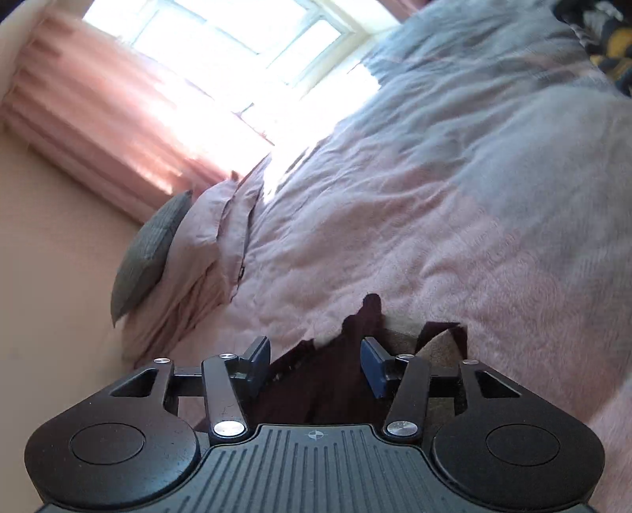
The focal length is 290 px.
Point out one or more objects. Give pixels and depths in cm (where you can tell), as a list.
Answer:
- garment [439,347]
- sweater [328,379]
- grey cushion [150,249]: 79.4 cm

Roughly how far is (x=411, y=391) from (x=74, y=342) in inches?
64.26

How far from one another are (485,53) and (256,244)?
2.292ft

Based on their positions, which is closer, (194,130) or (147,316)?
(147,316)

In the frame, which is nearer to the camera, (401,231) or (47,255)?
(401,231)

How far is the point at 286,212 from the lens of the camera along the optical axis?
2.343ft

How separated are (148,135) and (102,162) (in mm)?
358

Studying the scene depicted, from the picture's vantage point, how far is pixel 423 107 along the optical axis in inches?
17.39

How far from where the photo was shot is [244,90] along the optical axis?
2.01 meters

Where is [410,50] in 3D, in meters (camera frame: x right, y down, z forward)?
(0.292, -0.606, 0.617)

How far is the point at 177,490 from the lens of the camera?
3.9cm

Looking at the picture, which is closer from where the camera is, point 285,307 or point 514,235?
point 514,235

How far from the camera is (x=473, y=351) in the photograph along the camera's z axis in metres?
0.20

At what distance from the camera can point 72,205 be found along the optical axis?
64.05 inches

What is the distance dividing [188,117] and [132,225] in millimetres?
938

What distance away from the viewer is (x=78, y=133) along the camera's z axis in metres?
1.35

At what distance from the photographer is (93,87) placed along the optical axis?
1.25 meters

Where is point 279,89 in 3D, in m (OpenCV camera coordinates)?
(-0.194, -1.440, 2.054)
